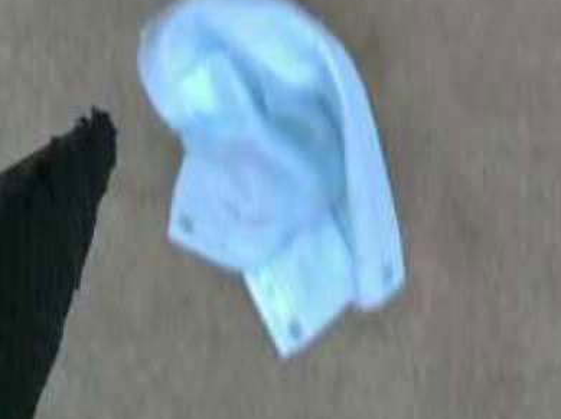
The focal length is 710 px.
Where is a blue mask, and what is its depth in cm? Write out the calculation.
Pixel: (274, 160)
Opposite edges: (175, 186), (380, 143)
Size in pixels = sqrt((380 - 175)^2 + (186 - 143)^2) = 209 px
Physical size: about 8.6 cm
Depth = focal length * physical size / size in pixels = 710 * 8.6 / 209 = 29.2 cm
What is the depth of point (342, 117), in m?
0.26
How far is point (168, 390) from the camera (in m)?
0.30
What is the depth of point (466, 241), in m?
0.32
